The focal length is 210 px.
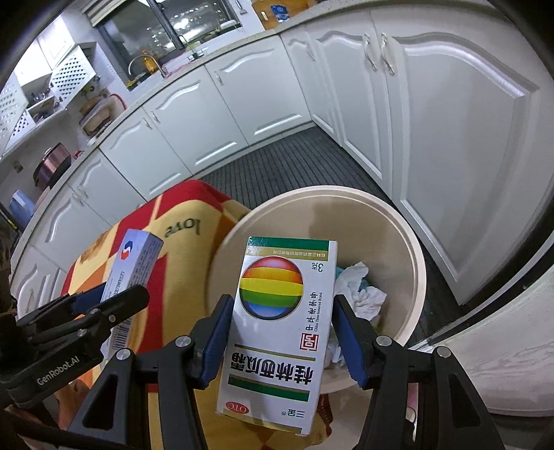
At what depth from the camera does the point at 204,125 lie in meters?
1.141

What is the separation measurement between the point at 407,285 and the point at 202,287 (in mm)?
241

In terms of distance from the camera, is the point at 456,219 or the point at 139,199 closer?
the point at 456,219

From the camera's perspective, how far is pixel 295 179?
3.415 feet

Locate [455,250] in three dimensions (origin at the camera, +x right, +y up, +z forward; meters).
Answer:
(0.445, -0.010, 0.404)

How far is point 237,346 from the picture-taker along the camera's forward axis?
0.096m

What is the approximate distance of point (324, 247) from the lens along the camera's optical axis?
11.0 cm

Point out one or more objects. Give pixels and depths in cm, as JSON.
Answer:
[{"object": "cream waste bin", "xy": [412, 242], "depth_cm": 20.2}, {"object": "rainbow globe", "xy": [271, 287], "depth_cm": 10.5}]

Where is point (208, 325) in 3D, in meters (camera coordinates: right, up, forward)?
(-0.031, -0.035, 0.086)

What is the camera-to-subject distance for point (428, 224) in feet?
1.679

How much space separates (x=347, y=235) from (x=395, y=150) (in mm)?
392

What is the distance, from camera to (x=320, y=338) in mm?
90

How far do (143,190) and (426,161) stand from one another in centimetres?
171.8

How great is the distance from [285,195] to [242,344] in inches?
9.74

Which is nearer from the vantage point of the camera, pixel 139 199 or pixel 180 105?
pixel 180 105

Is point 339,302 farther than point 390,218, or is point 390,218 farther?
point 390,218

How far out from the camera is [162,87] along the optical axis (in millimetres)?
851

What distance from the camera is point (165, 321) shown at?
7.03 inches
